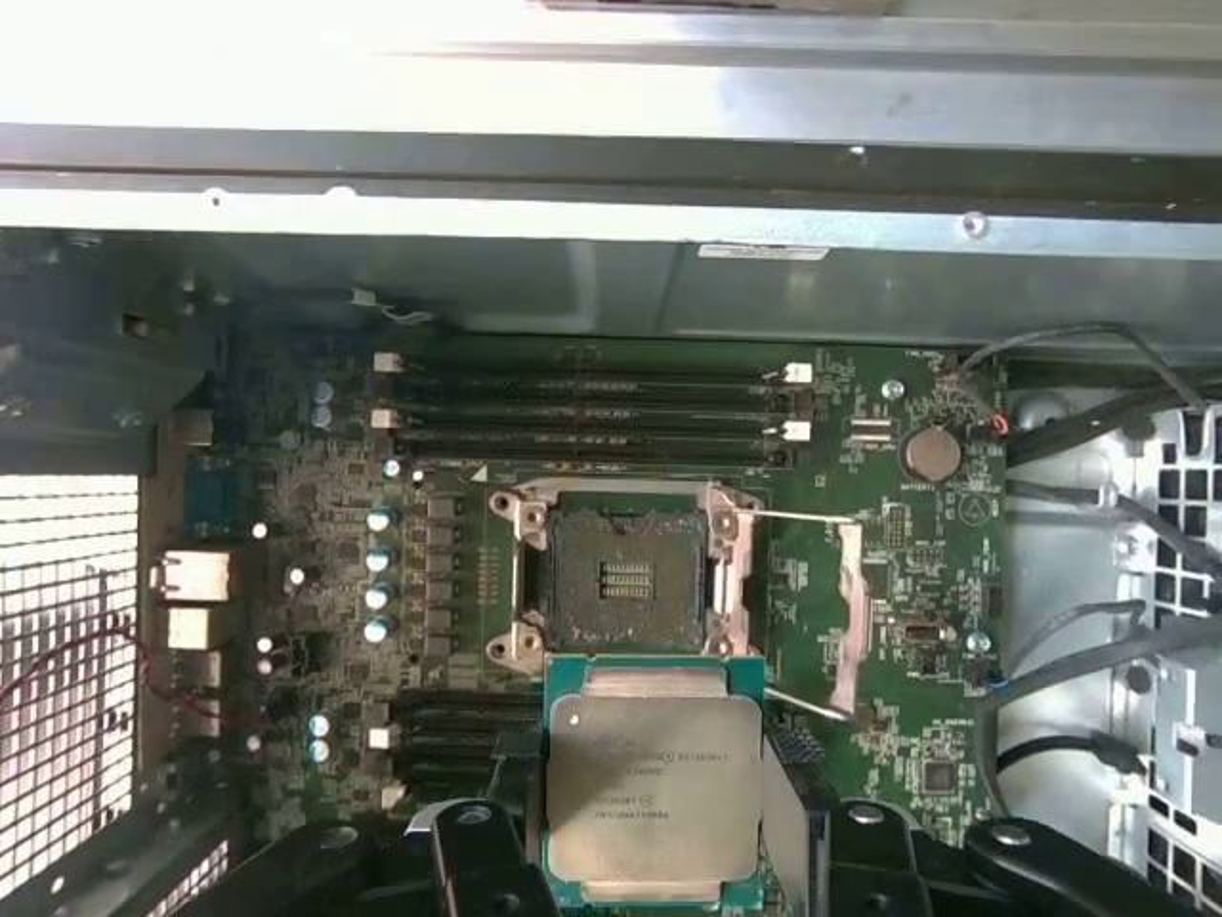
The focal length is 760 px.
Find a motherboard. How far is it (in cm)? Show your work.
Position in the image: (478, 507)
Edges: (267, 582), (998, 586)
Span in the image = √((998 - 267)² + (586 - 582)²) = 731 px
Real span ≈ 28.0 cm
Depth = focal length · real span / span in the image = 760 · 28.0 / 731 = 29.1 cm
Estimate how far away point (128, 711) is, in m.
0.25
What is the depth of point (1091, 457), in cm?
30.6
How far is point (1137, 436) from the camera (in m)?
0.30
